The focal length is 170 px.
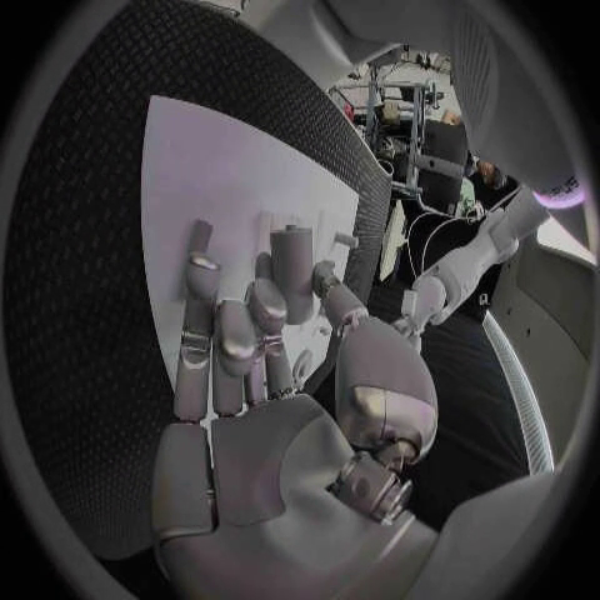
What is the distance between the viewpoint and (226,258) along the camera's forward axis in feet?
0.496

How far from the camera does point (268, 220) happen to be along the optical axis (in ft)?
0.575

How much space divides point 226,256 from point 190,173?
0.070 m

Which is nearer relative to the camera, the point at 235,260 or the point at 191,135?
the point at 191,135

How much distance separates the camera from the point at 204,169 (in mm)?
107

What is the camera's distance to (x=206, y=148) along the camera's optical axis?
0.102m

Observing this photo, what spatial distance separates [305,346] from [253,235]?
0.770 ft

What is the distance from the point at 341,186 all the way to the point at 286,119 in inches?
6.19

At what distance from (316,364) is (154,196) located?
0.443 metres

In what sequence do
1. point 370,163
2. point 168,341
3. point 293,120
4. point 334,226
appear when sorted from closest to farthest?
point 168,341
point 293,120
point 334,226
point 370,163

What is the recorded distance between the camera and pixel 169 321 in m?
0.121

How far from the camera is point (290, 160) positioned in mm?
171

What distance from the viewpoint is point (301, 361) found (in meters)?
0.332

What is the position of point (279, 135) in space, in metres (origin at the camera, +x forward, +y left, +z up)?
(0.149, 0.018, 0.143)

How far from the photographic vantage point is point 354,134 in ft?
0.857

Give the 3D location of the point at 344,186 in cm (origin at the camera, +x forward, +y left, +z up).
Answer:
(28.1, -9.1, 16.9)

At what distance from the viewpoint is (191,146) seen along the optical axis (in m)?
0.093

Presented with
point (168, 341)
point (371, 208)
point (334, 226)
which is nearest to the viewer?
point (168, 341)

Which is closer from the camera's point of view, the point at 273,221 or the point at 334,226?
the point at 273,221

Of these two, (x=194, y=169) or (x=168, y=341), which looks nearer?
(x=194, y=169)

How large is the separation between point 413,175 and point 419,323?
41.33 inches

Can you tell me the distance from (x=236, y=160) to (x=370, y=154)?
0.382 metres

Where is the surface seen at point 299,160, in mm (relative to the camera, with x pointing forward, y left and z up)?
(180, -4, 137)
